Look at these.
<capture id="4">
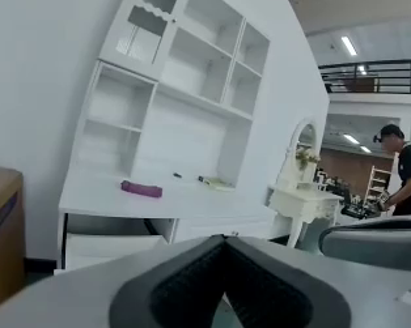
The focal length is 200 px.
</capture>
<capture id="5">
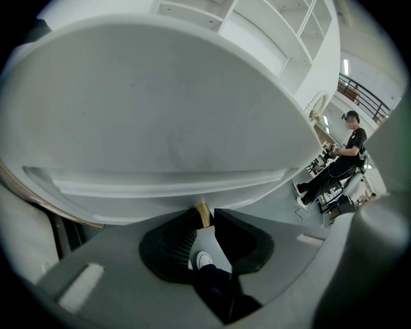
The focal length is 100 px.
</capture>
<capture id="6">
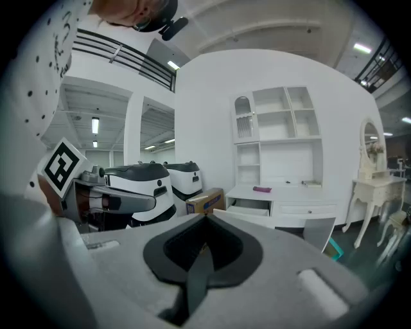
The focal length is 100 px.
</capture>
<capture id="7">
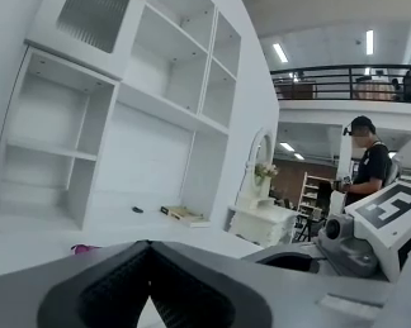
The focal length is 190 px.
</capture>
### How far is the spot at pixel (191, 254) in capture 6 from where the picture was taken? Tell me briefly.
Depth: 0.073 metres.

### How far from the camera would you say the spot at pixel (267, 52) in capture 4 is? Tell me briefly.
Looks like 1.219 metres.

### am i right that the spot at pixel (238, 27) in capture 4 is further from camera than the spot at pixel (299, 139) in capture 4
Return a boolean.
false

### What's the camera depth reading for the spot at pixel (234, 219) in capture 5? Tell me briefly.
Estimated at 0.071 metres.

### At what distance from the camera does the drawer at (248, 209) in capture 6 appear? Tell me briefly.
About 0.750 metres.

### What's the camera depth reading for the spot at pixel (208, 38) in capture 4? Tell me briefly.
Approximately 1.199 metres.

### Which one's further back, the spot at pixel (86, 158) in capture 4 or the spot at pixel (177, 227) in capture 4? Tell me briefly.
It would be the spot at pixel (86, 158) in capture 4.

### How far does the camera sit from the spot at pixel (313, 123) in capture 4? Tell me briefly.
2.100 metres.

